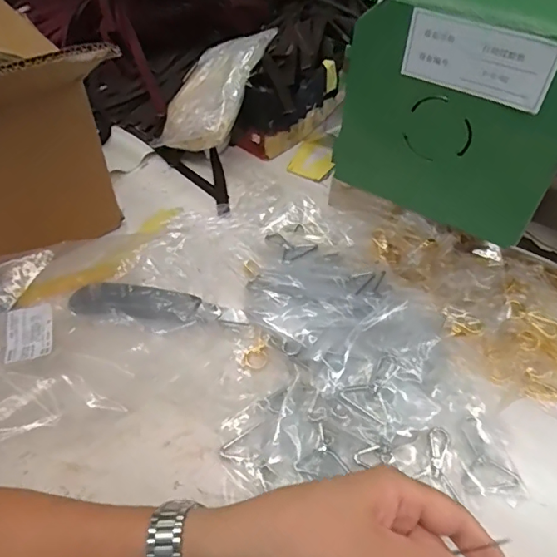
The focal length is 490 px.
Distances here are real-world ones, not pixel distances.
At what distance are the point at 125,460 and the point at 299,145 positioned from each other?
484 mm

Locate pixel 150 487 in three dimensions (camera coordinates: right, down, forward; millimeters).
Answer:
(-105, 171, 403)

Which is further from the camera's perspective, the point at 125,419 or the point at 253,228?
the point at 253,228

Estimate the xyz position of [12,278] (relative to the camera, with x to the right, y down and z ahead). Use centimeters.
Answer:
(-24.0, 0.0, 44.4)

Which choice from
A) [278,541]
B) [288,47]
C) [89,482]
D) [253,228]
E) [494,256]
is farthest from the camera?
[288,47]

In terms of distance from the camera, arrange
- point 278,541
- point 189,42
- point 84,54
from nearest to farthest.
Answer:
point 278,541, point 84,54, point 189,42

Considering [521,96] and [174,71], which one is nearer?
[521,96]

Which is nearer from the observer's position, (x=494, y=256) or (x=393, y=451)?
(x=393, y=451)

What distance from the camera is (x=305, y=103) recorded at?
0.685 meters

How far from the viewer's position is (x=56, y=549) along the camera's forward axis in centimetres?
30.6

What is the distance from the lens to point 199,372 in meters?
0.466

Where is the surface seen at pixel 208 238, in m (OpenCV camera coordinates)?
(-0.083, -0.048, 0.585)

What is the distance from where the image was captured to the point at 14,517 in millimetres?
317

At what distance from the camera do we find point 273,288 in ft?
1.634

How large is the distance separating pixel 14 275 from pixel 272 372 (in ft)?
0.816

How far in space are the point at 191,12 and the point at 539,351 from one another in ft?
2.165

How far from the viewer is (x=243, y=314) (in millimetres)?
498

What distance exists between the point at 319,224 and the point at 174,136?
0.224m

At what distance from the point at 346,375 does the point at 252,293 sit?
0.444 feet

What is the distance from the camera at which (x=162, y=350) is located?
0.483 meters

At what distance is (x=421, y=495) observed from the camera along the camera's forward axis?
12.25 inches

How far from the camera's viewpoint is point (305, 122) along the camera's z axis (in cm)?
70.0

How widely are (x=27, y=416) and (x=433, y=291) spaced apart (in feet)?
1.294
